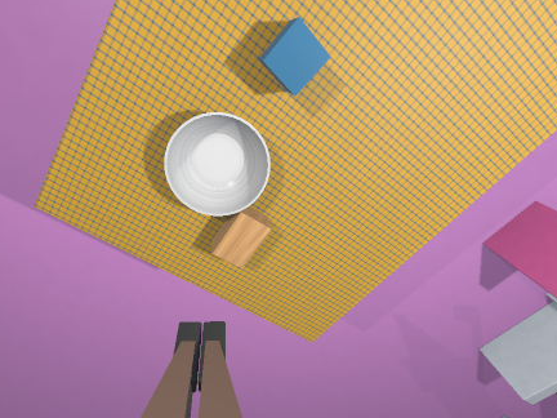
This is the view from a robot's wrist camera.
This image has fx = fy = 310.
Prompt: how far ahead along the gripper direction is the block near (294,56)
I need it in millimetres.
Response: 258

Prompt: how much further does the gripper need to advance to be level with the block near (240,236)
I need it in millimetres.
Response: 271

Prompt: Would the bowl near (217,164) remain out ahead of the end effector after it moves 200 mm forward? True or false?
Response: true

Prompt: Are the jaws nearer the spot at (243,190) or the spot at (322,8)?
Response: spot at (243,190)

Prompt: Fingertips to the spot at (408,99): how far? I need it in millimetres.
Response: 399

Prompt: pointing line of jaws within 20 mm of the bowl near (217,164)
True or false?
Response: true

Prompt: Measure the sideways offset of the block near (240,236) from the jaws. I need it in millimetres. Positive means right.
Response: 29

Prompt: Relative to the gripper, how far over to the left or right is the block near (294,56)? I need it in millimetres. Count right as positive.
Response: 81

